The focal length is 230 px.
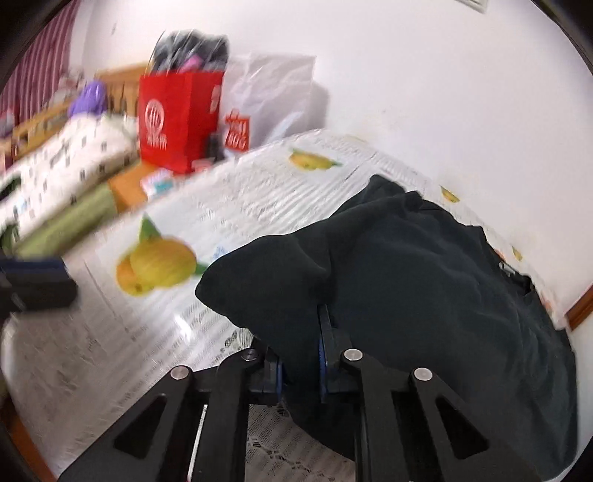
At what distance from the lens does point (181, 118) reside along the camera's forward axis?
407mm

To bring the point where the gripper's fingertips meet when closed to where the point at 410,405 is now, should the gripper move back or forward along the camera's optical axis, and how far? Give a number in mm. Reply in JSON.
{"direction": "back", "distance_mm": 71}

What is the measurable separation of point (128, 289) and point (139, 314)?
0.024 m

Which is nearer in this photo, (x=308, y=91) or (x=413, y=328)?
(x=413, y=328)

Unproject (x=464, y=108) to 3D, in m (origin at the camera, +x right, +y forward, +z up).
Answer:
(0.361, 0.334, 0.318)

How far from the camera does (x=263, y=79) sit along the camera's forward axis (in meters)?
0.377

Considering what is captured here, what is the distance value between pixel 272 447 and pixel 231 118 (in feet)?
1.866

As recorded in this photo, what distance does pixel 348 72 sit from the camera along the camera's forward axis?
409 millimetres

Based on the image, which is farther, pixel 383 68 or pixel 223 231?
pixel 383 68

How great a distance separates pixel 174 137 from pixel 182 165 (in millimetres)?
78

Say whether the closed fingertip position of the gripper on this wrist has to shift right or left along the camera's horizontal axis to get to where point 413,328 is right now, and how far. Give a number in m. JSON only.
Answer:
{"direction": "right", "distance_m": 0.078}

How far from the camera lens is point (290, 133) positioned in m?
0.492

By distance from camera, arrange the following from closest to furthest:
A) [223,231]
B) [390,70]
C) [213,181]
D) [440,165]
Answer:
[223,231]
[213,181]
[390,70]
[440,165]

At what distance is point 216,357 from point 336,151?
386mm

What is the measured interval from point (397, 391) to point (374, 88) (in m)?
0.565

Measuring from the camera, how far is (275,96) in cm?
41.2

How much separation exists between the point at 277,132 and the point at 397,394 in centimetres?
53.2

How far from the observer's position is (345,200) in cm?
29.2

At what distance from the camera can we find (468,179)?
426 mm

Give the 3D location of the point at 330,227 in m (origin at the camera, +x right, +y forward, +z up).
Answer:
(0.022, 0.173, 0.019)

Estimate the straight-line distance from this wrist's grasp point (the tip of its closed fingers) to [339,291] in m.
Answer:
0.039

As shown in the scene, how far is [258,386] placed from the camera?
0.228 ft

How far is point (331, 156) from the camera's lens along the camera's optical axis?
373 millimetres

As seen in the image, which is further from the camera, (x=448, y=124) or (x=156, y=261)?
(x=448, y=124)

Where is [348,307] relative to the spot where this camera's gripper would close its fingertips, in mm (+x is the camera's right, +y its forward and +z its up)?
(31, 22, -1)

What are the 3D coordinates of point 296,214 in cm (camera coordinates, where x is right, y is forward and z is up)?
(-0.5, 24.9, 4.1)

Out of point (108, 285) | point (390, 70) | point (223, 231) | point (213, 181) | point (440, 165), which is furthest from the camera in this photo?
point (440, 165)
